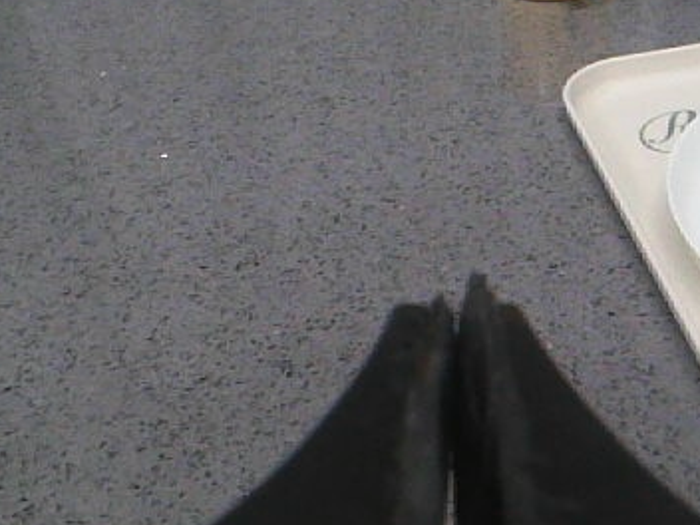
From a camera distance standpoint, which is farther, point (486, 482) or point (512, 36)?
point (512, 36)

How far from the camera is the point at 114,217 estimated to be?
0.431 meters

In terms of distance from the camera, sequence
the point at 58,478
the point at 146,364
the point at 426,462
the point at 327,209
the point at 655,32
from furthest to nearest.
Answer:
the point at 655,32 > the point at 327,209 > the point at 146,364 > the point at 58,478 > the point at 426,462

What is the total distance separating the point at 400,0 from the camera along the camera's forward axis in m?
0.575

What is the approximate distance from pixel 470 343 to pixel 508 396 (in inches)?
0.79

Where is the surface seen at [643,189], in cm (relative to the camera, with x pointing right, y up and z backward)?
(12.0, 2.9, -38.9)

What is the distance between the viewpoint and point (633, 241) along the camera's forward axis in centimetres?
36.7

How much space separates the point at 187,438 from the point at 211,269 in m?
0.085

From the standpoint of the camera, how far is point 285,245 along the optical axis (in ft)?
1.300

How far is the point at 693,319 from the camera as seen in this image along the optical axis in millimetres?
315

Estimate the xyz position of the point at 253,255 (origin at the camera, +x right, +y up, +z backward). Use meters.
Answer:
(-0.038, 0.003, -0.395)

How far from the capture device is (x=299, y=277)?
0.379 meters

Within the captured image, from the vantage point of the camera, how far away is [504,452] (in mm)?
84

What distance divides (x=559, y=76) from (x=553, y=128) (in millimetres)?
50

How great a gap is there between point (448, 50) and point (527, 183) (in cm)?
13.7

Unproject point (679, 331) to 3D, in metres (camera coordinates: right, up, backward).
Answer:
(0.112, -0.024, -0.328)

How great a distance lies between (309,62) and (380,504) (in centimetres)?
46.7

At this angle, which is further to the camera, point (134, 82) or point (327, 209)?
point (134, 82)

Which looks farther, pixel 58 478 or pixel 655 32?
pixel 655 32

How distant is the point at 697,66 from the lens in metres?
0.455

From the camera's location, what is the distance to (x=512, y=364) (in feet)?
0.325

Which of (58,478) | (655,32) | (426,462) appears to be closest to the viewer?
(426,462)

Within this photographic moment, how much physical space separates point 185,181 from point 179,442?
153mm
